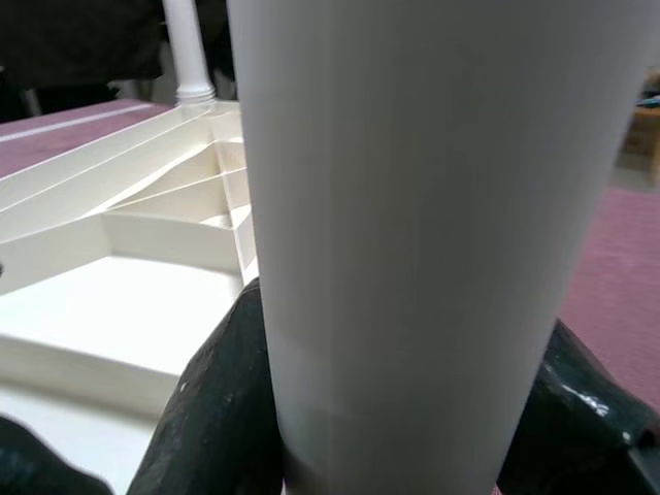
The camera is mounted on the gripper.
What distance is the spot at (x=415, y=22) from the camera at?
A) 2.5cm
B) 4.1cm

B)

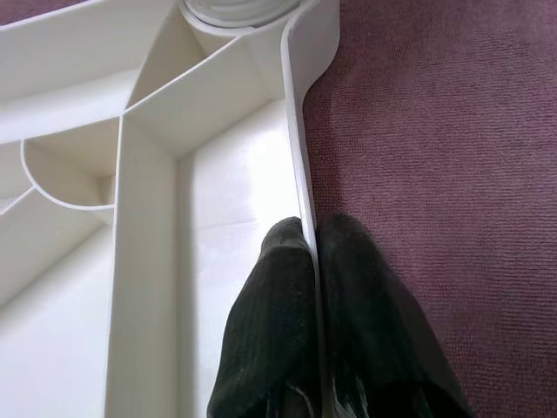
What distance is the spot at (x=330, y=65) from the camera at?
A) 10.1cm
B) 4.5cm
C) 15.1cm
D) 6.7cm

C)

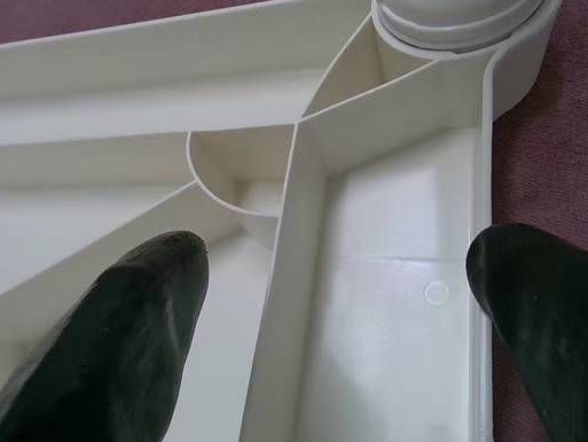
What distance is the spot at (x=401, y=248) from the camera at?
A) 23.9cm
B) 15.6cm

B)

